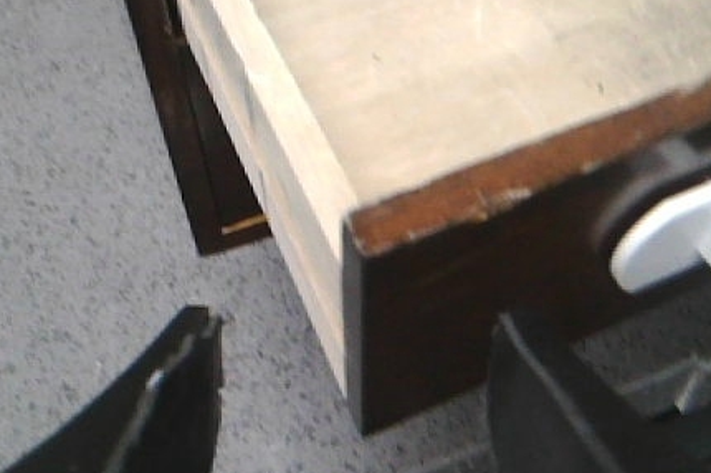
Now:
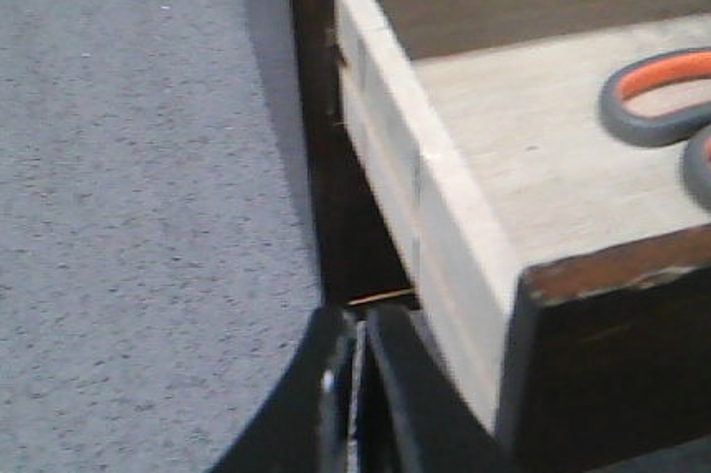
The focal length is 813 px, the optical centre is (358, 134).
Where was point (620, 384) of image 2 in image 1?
[471, 318]
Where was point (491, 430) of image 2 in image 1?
[342, 376]
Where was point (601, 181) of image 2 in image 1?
[464, 79]
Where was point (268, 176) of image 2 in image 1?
[130, 100]
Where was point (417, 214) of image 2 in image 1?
[251, 143]
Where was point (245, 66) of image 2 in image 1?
out of view
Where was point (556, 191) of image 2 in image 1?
[417, 95]
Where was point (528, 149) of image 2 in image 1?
[386, 52]
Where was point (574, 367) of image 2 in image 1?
[413, 311]
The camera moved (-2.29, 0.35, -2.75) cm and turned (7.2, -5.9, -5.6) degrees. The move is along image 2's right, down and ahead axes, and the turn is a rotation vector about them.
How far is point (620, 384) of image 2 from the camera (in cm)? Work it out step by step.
Match in image 1: (471, 318)
Lens distortion: small
Corrected for the turn = (471, 318) rotated by (-7.2, 5.9, 5.6) degrees = (539, 449)
Shift in x = 539 - 620 = -81 px
Pixels from centre = 539 - 358 = 181 px
Depth = (focal length · move right - pixels from centre · move ahead) / shift = (813 · (-2.29) - 181 · (-2.75)) / (-81) = (-1861.77 - (-497.75)) / (-81) = -1364.02 / (-81) = 16.8 cm
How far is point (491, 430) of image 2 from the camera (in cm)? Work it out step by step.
Match in image 1: (342, 376)
Lens distortion: small
Corrected for the turn = (342, 376) rotated by (-7.2, 5.9, 5.6) degrees = (397, 494)
Shift in x = 397 - 491 = -94 px
Pixels from centre = 397 - 358 = 39 px
Depth = (focal length · move right - pixels from centre · move ahead) / shift = (813 · (-2.29) - 39 · (-2.75)) / (-94) = (-1861.77 - (-107.25)) / (-94) = -1754.52 / (-94) = 18.7 cm
